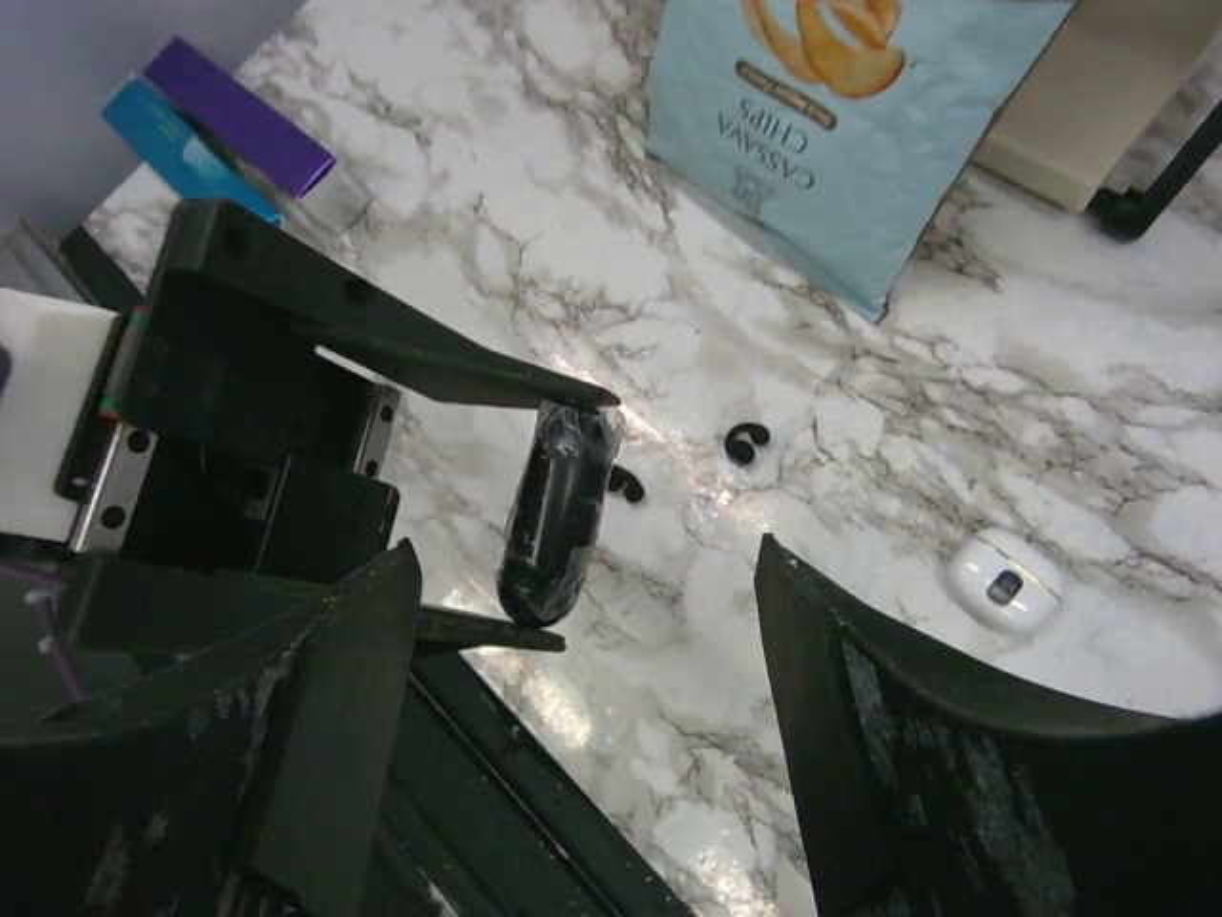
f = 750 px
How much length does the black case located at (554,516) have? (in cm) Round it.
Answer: 6cm
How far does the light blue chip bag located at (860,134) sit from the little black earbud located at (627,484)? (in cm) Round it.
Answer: 22cm
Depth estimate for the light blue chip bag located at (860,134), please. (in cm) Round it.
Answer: 36cm
